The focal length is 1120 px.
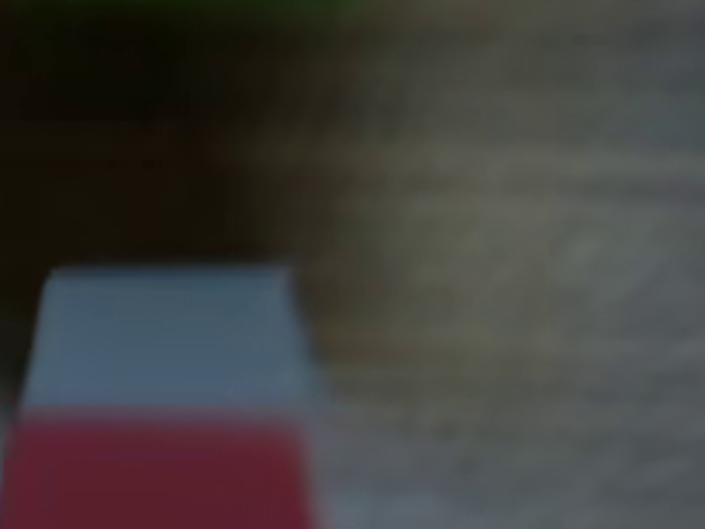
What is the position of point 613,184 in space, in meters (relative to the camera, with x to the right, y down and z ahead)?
(0.026, -0.008, 0.125)

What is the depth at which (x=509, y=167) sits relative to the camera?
0.122 m

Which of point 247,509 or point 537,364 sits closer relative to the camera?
point 247,509

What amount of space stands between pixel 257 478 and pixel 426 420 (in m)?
0.044

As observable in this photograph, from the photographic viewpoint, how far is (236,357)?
10.7 centimetres

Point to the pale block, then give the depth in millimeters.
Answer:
(174, 344), 108 millimeters

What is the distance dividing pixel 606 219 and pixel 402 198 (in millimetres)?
22

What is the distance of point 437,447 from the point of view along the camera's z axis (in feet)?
0.443

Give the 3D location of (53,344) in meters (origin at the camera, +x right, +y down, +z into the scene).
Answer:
(-0.029, 0.008, 0.107)

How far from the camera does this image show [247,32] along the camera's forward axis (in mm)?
111

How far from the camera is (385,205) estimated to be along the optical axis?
4.78 inches

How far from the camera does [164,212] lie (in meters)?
0.117

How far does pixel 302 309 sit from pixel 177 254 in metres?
0.015

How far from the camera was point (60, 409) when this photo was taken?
9.7 cm

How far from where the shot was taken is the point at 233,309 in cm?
11.5

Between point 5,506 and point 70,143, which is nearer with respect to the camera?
point 5,506

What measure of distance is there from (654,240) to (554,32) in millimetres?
26

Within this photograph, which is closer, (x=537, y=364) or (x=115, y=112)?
(x=115, y=112)
